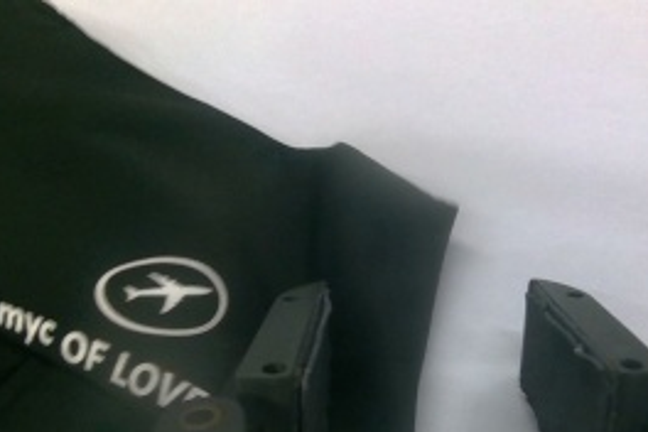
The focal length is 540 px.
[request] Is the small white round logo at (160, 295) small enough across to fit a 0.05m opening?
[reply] Yes
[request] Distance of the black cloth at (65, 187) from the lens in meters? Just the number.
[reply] 0.148
